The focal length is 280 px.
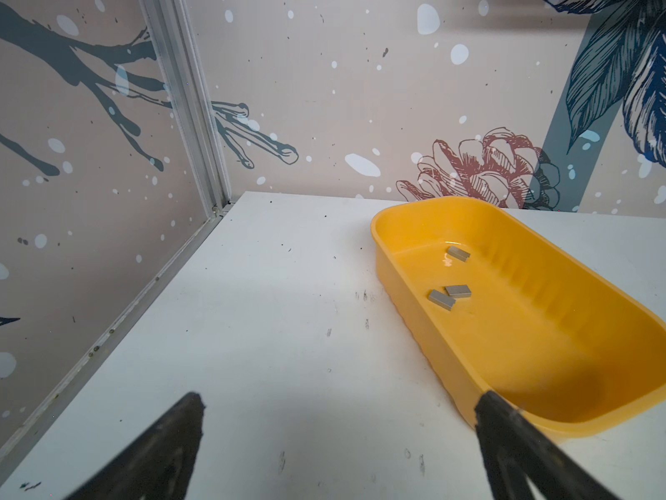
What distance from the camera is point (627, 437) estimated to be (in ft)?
0.676

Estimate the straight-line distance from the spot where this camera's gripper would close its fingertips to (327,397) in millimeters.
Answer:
153

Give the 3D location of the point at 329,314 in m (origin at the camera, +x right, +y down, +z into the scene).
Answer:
(-0.004, 0.064, 0.299)

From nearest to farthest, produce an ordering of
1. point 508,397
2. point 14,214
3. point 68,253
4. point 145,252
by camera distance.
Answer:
1. point 508,397
2. point 14,214
3. point 68,253
4. point 145,252

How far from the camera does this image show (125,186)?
0.362 metres

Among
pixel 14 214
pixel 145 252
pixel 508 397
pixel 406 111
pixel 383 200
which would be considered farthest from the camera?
pixel 383 200

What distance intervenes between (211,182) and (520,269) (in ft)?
1.606

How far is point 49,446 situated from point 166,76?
0.422 meters

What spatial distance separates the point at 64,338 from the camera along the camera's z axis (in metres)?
0.300

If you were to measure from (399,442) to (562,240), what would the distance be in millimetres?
358

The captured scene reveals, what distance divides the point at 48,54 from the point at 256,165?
10.80 inches

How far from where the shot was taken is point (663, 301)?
0.303m

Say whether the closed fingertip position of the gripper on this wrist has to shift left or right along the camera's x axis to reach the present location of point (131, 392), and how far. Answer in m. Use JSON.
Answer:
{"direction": "left", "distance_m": 0.170}

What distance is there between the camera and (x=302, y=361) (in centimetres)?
26.0

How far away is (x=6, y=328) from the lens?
25.3 centimetres

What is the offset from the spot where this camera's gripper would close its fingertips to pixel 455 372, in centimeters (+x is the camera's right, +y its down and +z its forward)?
(8.8, 3.4, 10.9)

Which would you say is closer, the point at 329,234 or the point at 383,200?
the point at 329,234

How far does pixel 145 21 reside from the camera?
371 millimetres

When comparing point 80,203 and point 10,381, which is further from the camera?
point 80,203

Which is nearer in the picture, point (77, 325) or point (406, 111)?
point (77, 325)

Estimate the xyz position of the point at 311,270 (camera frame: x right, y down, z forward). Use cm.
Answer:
(-2.6, 2.3, 35.2)

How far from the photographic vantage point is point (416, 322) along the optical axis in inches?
9.98

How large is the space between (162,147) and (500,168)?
20.78 inches

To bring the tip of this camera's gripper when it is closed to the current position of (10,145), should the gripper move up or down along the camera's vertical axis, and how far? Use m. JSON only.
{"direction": "up", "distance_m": 0.134}

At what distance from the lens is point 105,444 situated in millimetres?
213

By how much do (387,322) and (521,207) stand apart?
35.9cm

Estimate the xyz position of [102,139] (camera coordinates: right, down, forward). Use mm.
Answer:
(-266, -120, 327)
